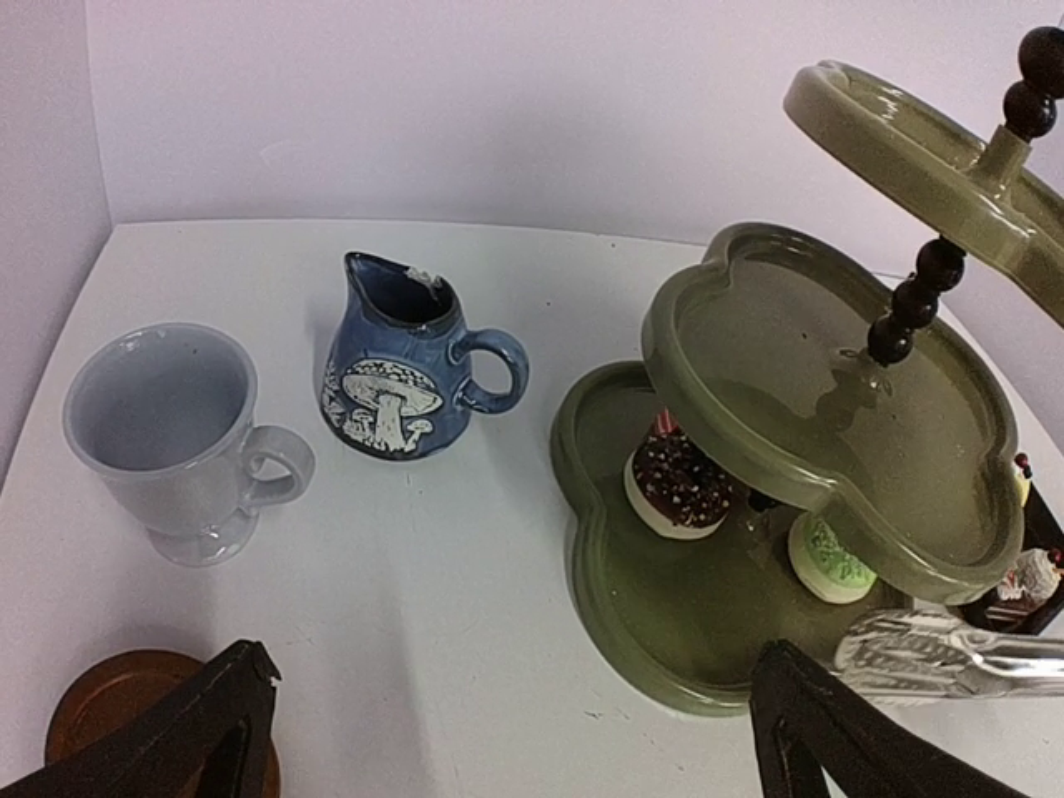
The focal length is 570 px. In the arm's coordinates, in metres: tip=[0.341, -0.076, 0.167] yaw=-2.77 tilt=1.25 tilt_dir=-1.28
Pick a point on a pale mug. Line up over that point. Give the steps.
Pale mug: pixel (160, 406)
Spot straight below the gripper: (429, 775)
Gap right in the picture ≈ -0.150 m
Gap up in the picture ≈ 0.132 m
Picture right, in the arm's axes = (cos(yaw), sin(yaw)) = (cos(-2.77), sin(-2.77)) = (-0.932, -0.363)
Picture up, in the arm's axes = (-sin(yaw), cos(yaw)) = (0.363, -0.932)
Move = gap right × picture right + gap up × picture up = -0.150 × (-0.932, -0.363) + 0.132 × (0.363, -0.932) = (0.188, -0.069) m
Goal = tip + move = (0.341, -0.076) + (0.188, -0.069) = (0.529, -0.145) m
Distance to move = √(0.188² + (-0.069)²) = 0.200 m
Lined up to begin with (within 0.02 m)? 0.200 ≥ 0.02, so no
